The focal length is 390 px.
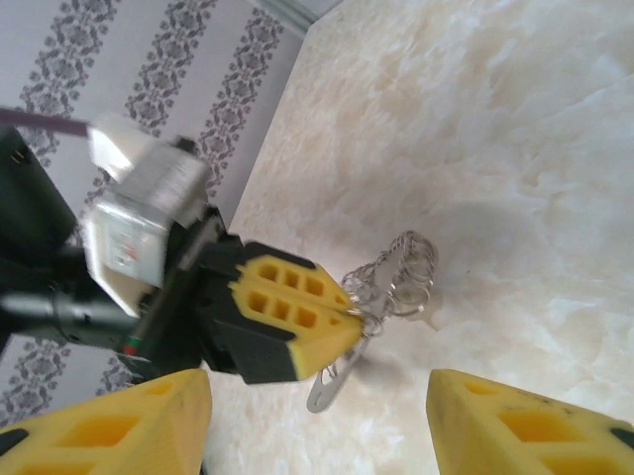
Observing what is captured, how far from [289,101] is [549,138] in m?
0.53

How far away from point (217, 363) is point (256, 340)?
0.149 ft

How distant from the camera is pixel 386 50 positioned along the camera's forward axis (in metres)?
0.46

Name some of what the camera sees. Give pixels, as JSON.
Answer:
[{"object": "hanging keyring", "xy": [396, 282]}]

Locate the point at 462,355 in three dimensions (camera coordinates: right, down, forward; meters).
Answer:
(0.089, 0.070, 0.239)

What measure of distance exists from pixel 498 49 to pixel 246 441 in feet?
1.45

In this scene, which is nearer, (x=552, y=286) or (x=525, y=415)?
(x=525, y=415)

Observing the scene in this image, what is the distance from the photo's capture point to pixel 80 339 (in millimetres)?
208

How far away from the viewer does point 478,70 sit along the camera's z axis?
31.5cm

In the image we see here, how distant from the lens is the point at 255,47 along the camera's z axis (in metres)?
0.76

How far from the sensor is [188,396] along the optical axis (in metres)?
0.08

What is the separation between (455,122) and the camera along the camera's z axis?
0.32 meters

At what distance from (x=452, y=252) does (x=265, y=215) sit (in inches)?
14.55

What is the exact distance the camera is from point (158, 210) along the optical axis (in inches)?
5.50

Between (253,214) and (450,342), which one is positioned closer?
(450,342)

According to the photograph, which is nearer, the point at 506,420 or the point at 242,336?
the point at 506,420

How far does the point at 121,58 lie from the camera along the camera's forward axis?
65.8 centimetres

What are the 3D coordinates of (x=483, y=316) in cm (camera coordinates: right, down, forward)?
(10.2, 4.5, 23.7)
